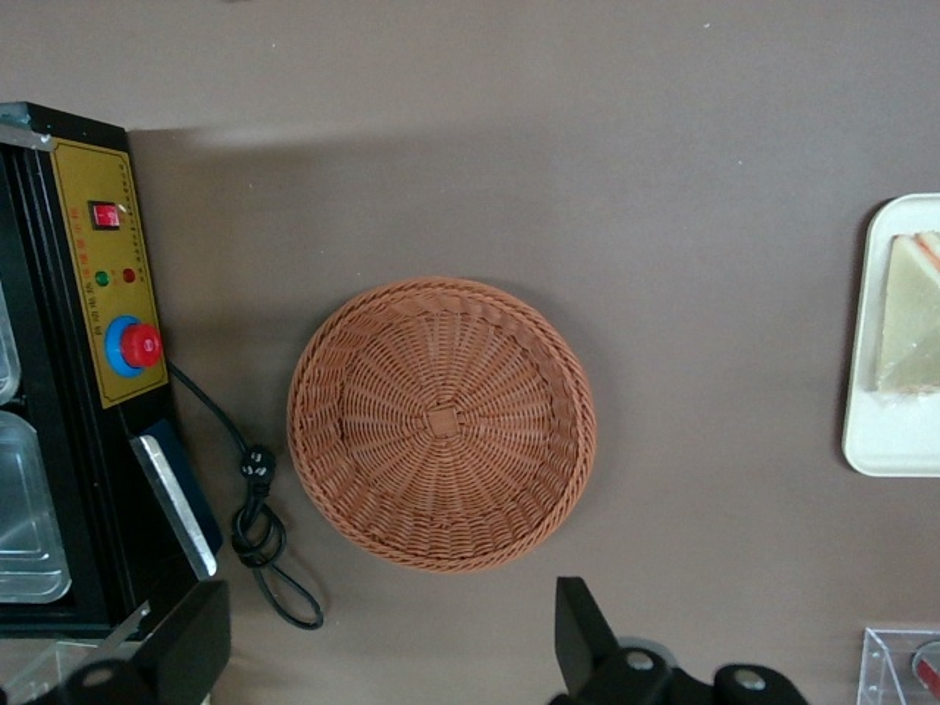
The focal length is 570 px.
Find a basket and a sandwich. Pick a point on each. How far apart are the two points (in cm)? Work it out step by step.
Basket: at (439, 422), depth ≈ 57.7 cm
Sandwich: at (911, 315), depth ≈ 52.2 cm
Gap in the image plane ≈ 45.0 cm
Depth gap = 57.7 − 52.2 = 5.5 cm
Total distance = √(gap in the image plane² + depth gap²) = √(45.0² + 5.5²) = 45.3 cm
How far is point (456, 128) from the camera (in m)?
0.531
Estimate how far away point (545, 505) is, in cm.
55.5
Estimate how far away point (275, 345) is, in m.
0.590
